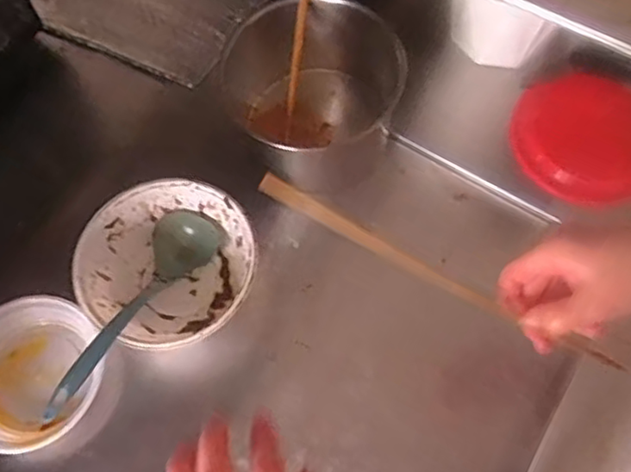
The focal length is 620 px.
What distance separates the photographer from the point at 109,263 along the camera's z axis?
0.62 m

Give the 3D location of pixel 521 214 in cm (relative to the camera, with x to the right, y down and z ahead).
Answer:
(21.5, -2.2, 65.0)

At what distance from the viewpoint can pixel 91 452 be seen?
550 millimetres

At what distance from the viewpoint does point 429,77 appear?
752 mm

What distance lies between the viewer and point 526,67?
0.70m

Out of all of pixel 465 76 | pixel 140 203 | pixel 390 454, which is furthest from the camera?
pixel 465 76

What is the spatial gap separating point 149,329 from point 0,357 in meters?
0.13

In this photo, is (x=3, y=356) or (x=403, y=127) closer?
(x=3, y=356)

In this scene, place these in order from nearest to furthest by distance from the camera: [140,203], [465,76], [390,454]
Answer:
[390,454] < [140,203] < [465,76]

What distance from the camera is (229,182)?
0.67 meters

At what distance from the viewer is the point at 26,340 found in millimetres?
579

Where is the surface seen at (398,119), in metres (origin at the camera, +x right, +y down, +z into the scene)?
(0.106, -0.149, 0.791)

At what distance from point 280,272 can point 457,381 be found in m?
0.20

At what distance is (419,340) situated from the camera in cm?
59.4

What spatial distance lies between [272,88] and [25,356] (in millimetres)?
381

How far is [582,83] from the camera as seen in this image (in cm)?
68.8

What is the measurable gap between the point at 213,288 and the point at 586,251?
35.4cm

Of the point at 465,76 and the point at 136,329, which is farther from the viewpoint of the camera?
the point at 465,76

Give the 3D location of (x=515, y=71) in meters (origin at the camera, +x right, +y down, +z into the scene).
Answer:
(0.228, -0.189, 0.708)

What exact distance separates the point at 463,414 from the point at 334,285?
0.17 meters

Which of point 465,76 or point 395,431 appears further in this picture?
point 465,76

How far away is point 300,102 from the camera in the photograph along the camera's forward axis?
69.5 centimetres

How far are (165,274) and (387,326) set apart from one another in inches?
8.70
